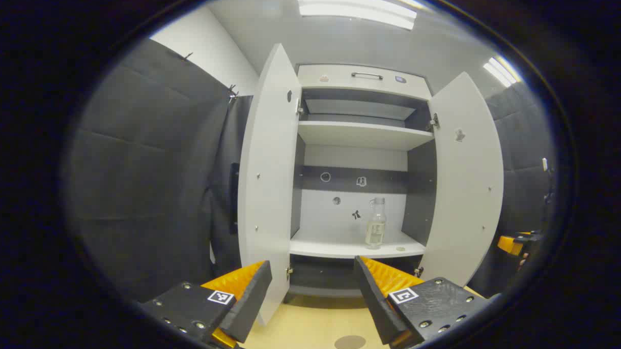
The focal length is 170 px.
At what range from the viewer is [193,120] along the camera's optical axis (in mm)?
775

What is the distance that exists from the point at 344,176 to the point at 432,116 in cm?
48.3

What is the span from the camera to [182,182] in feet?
2.32

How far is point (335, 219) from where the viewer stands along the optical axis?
71.8cm

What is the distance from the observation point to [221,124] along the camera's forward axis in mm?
1045

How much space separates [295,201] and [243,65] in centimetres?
237.6

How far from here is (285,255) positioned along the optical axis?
0.42 m

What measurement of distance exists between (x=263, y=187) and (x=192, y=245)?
2.797 feet

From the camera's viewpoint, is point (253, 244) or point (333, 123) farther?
point (333, 123)

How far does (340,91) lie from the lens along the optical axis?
0.51 meters

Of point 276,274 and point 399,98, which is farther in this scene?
point 399,98

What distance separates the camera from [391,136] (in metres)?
0.53

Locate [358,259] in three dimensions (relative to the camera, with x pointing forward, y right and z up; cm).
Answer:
(13.9, 4.8, -9.7)

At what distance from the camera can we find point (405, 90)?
449 mm

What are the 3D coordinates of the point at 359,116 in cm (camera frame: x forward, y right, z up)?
(73.0, 24.1, 32.8)

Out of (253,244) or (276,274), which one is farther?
(276,274)

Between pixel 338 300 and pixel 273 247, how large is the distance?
37.9cm
